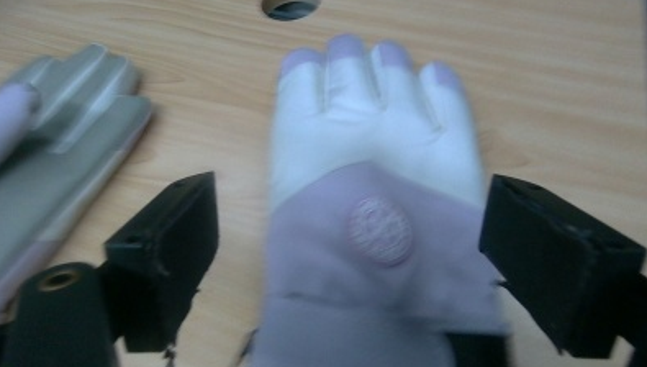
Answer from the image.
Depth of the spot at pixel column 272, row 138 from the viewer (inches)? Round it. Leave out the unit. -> 7
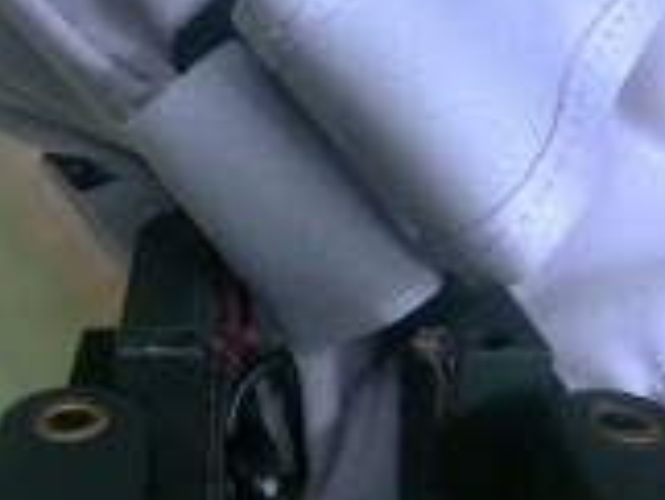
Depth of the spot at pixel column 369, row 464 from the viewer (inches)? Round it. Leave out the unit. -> 4
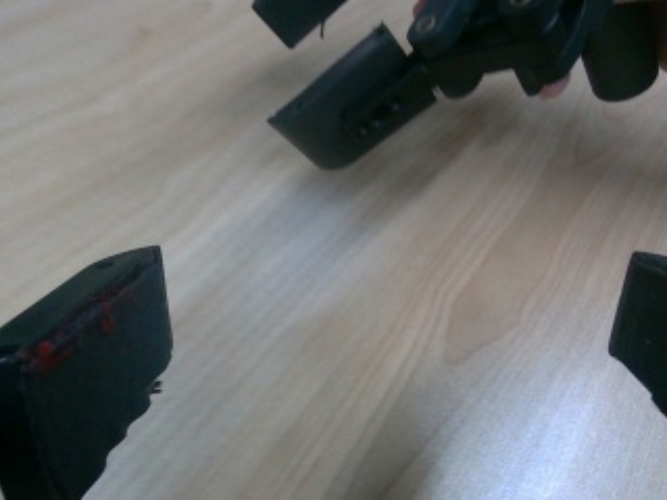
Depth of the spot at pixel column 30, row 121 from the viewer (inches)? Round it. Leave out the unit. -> 8
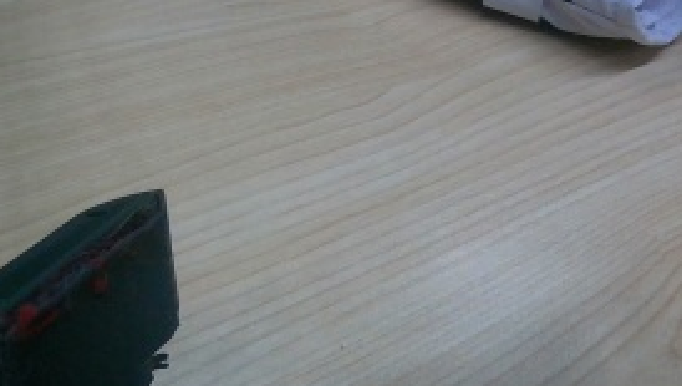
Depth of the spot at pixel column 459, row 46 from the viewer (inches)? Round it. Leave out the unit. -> 9
